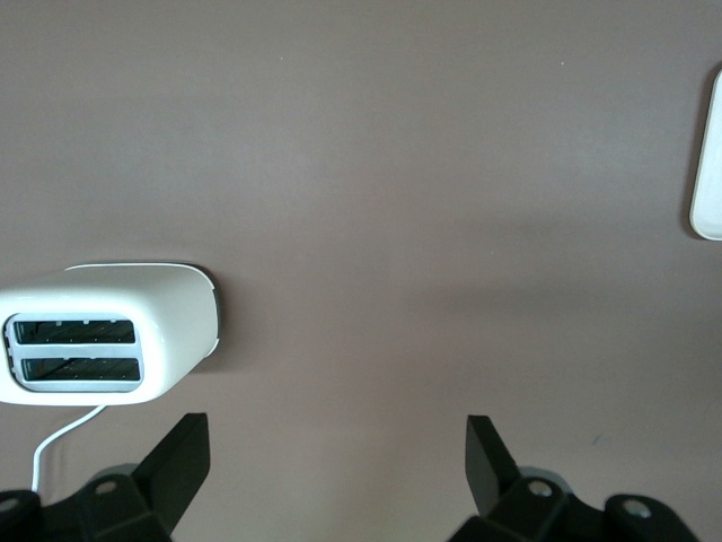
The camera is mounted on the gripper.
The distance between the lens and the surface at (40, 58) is 21.3in.
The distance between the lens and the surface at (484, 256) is 22.7in.
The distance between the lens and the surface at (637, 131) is 21.3in.
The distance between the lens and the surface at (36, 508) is 4.1in.
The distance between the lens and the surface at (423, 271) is 22.9in.
